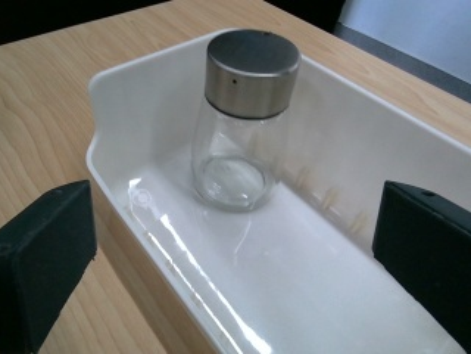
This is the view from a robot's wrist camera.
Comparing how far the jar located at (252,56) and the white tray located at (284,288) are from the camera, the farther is the white tray.
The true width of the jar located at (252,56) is 5 cm.
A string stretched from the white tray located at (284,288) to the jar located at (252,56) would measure 14 cm.
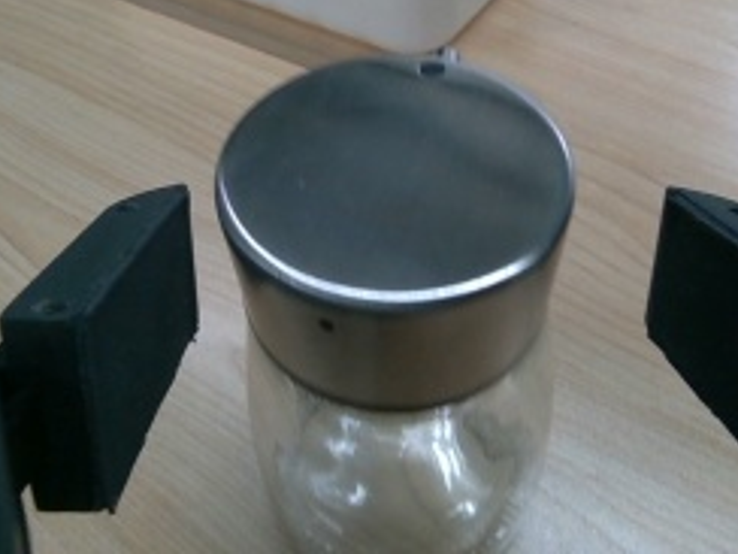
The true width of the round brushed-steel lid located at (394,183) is 4 cm.
